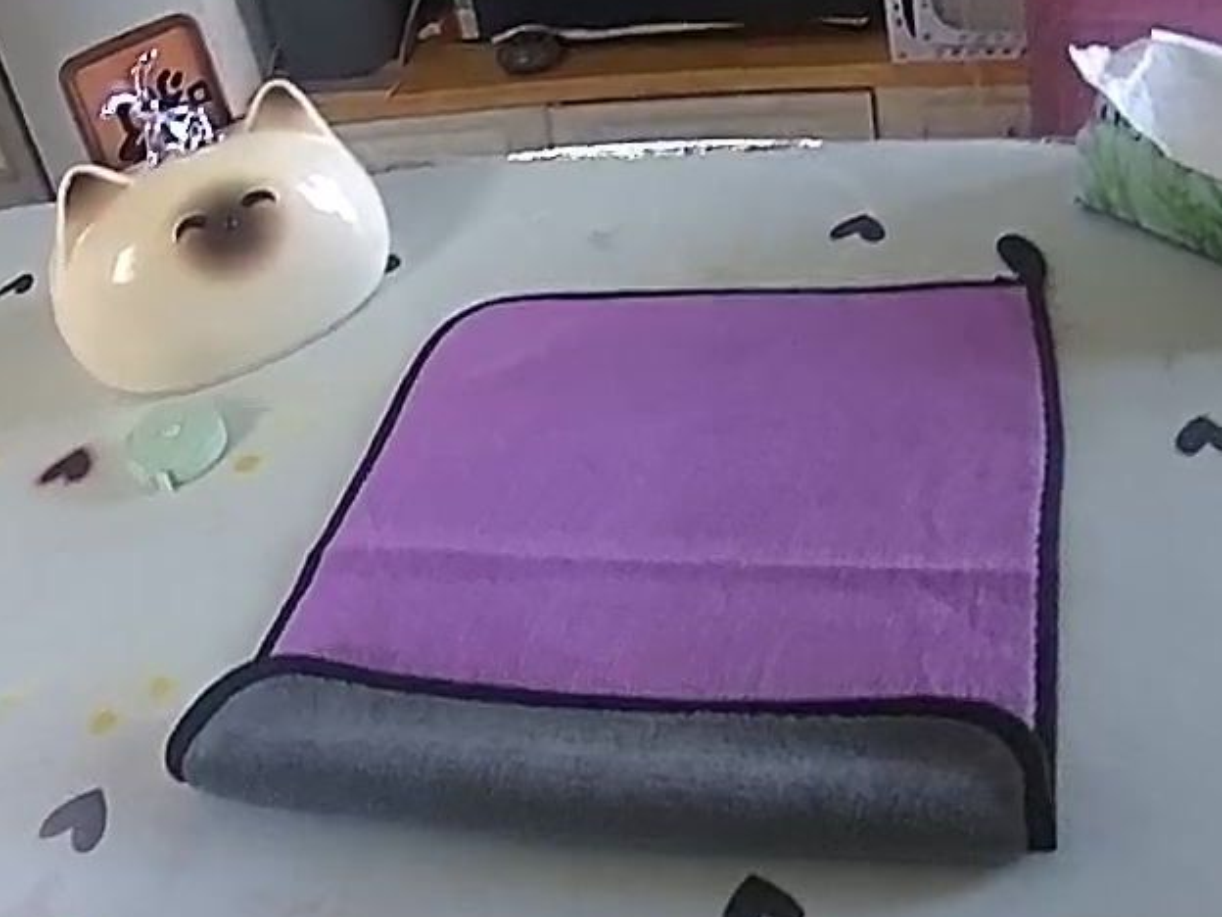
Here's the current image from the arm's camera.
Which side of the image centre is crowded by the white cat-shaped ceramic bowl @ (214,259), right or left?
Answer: left
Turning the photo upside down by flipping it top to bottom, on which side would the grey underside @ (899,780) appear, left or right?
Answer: right
